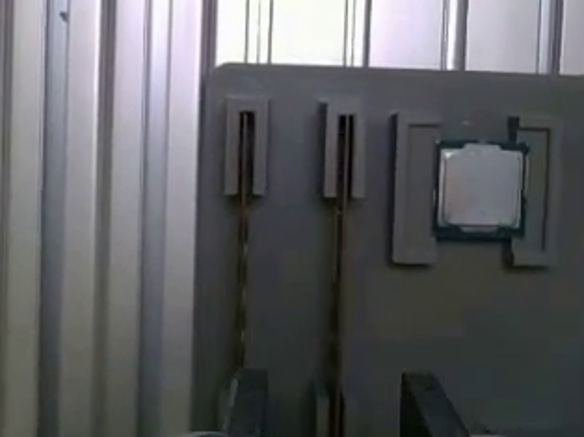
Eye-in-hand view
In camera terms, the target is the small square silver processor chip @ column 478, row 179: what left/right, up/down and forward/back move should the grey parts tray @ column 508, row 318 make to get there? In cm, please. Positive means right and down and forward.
(-1.6, -5.6, -1.4)
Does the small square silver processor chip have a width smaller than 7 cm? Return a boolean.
True
